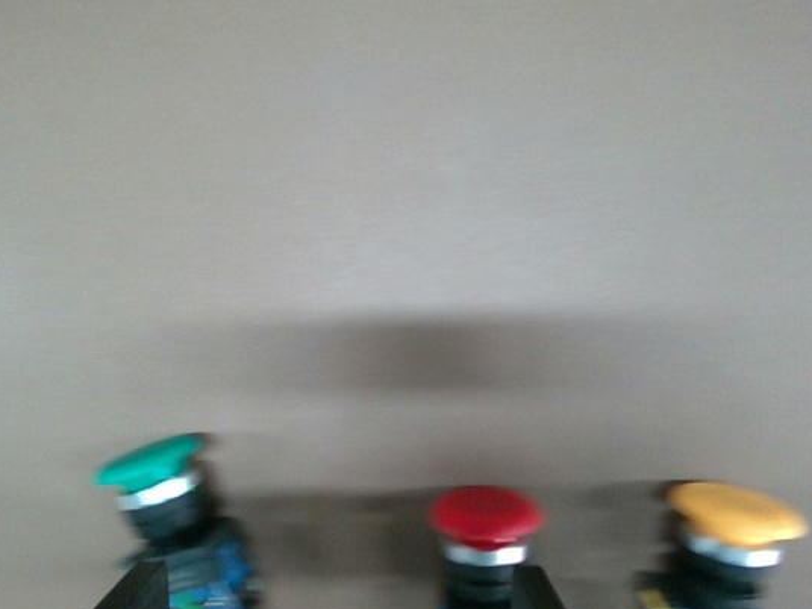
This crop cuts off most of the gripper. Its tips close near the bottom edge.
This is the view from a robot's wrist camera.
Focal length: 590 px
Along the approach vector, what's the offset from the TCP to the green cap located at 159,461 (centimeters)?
5.7 centimeters
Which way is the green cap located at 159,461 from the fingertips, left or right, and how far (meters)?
Left 0.072 meters
